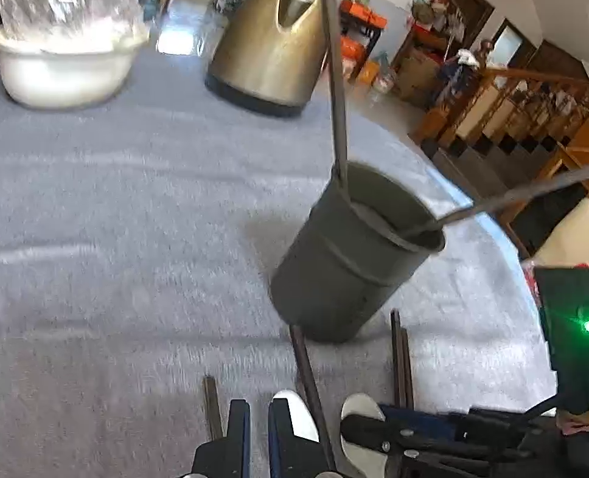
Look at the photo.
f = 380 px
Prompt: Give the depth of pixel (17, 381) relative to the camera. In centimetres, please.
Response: Roughly 12.8 cm.

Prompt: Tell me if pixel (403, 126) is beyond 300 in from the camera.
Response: Nope.

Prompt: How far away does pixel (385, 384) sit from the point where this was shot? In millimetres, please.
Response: Roughly 227 mm.

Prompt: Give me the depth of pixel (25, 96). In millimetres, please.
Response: Roughly 287 mm.

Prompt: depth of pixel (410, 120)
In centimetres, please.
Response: Roughly 366.5 cm.

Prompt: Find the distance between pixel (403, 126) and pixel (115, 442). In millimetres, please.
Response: Roughly 3607 mm.

